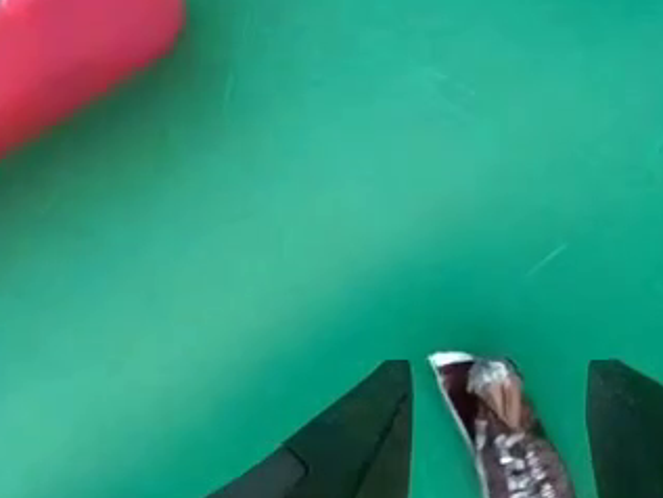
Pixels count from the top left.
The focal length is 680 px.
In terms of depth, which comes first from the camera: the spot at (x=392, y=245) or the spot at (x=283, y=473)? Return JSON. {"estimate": "spot at (x=283, y=473)"}
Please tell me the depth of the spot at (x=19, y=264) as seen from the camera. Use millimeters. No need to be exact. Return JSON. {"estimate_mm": 212}
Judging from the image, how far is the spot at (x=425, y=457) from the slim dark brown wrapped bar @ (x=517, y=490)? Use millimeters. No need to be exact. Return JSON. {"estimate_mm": 29}
